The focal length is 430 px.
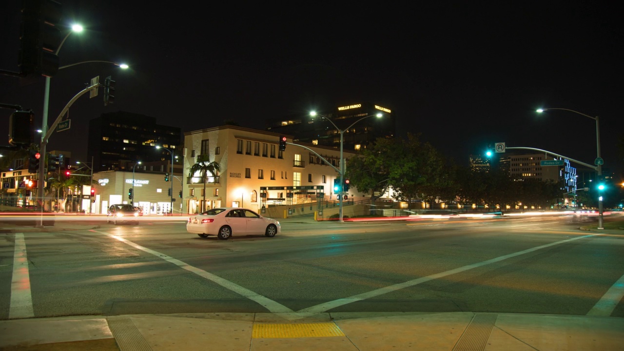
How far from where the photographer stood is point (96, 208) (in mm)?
66000

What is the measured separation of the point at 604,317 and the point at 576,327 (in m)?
1.19

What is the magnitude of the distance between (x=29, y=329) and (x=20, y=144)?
104 inches

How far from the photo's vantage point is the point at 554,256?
14.6 meters

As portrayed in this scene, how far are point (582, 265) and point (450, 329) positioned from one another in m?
8.94

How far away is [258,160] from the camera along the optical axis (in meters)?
60.6

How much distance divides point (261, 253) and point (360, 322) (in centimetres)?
812

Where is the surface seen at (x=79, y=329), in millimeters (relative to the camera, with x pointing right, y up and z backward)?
(-2938, -1951, -5387)

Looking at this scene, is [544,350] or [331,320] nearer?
[544,350]

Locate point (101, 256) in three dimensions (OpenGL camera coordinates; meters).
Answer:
(-6.11, -2.36, -12.37)

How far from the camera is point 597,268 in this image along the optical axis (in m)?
11.9

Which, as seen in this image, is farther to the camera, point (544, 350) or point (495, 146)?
point (495, 146)

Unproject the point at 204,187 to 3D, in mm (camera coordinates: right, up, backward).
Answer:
(-13819, -1542, -55000)

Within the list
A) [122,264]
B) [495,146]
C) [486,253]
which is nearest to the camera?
[122,264]

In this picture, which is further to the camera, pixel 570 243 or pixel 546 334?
pixel 570 243

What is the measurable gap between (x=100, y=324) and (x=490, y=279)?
8.42 m

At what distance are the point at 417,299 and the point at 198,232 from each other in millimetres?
12425

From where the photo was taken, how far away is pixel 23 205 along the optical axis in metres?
65.5

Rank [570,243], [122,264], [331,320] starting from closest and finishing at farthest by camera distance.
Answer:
[331,320]
[122,264]
[570,243]

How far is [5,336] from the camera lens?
5039mm

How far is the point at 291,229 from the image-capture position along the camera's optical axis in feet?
88.9

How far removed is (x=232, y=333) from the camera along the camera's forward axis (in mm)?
5473

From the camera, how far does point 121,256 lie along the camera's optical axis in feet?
41.2
